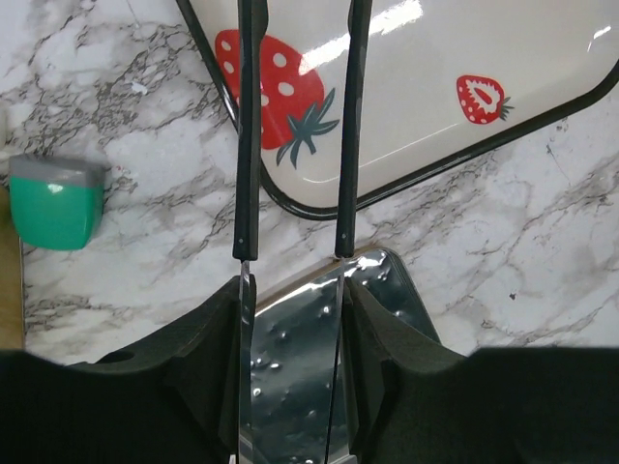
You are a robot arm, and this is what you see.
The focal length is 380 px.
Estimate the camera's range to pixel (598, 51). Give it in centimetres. Close to 25.6 centimetres.
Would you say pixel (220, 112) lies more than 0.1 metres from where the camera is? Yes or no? yes
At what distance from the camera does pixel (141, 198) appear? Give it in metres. Looks like 0.240 metres.
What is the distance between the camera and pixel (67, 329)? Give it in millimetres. Around 259 millimetres.
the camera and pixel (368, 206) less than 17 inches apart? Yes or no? yes
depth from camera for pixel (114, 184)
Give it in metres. Somewhere near 0.235 metres.
